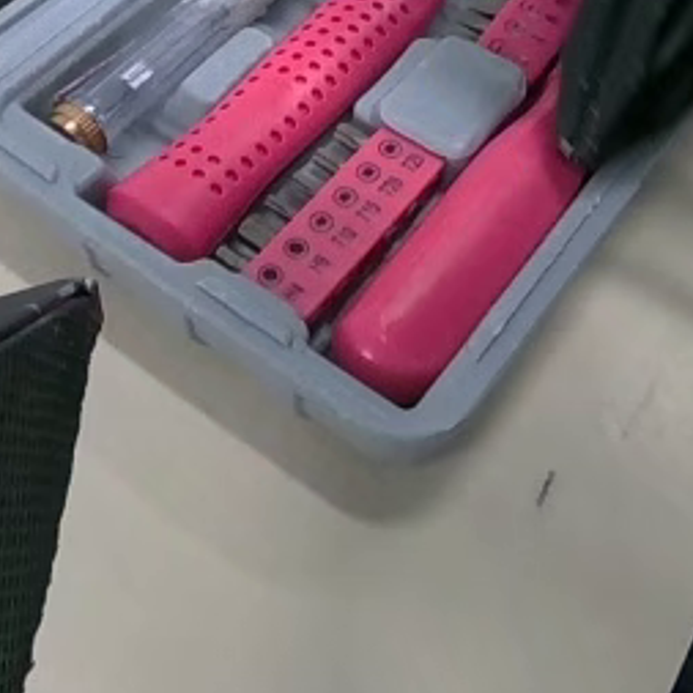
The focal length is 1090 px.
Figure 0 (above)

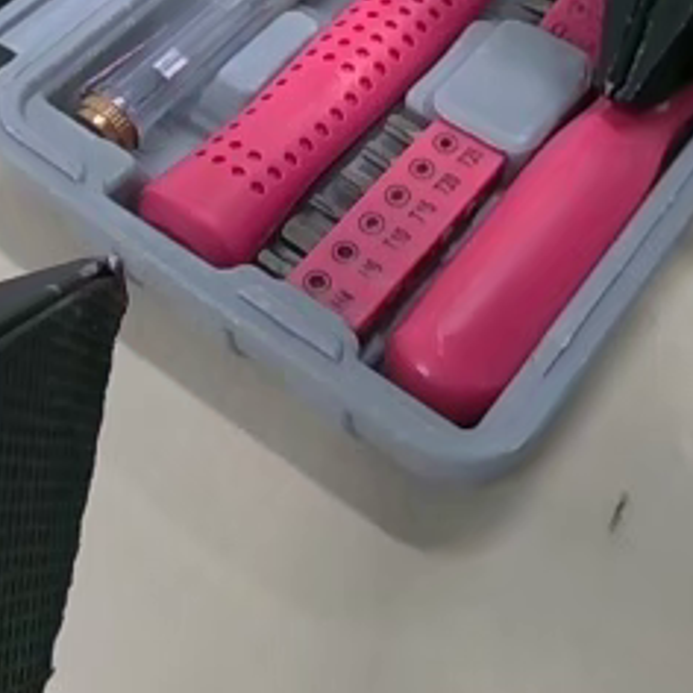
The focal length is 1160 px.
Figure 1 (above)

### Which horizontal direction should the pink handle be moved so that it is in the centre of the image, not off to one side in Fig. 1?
left

